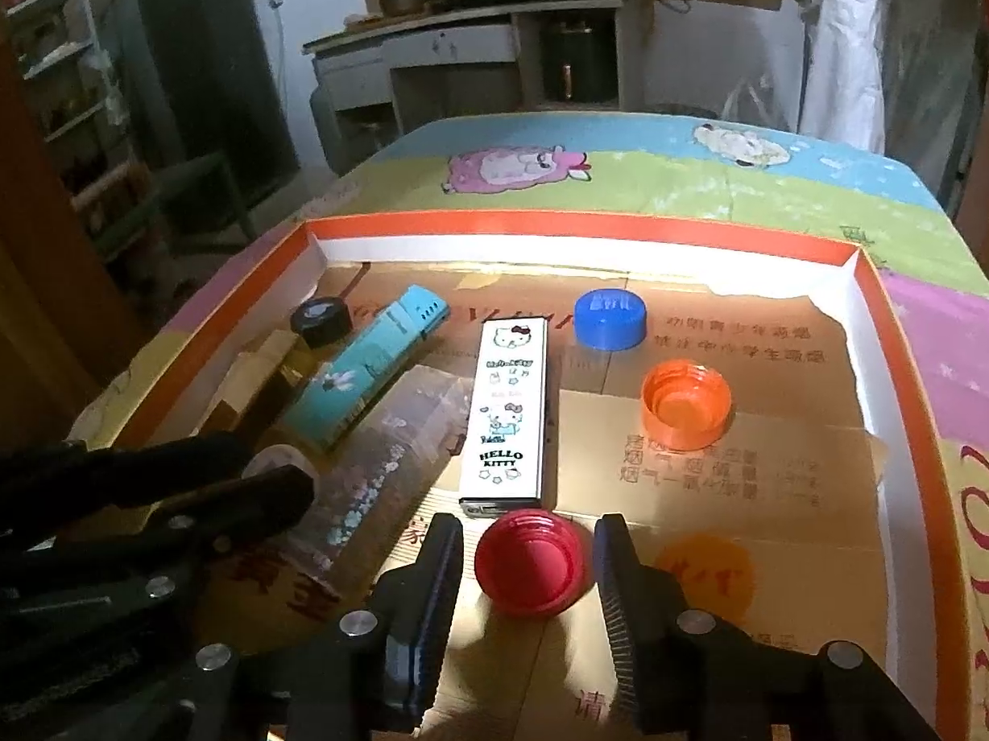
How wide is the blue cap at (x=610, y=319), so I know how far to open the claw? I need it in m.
Around 0.030 m across.

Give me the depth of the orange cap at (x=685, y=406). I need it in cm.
Close to 16.1 cm.

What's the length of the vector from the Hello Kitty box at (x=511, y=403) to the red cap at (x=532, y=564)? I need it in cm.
I'd say 5.4 cm.

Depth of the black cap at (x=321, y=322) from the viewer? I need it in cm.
Around 21.3 cm.

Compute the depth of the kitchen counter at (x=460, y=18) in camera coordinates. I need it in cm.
It's about 121.1 cm away.

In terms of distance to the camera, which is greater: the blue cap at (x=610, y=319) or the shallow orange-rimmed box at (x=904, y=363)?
The blue cap is the more distant one.

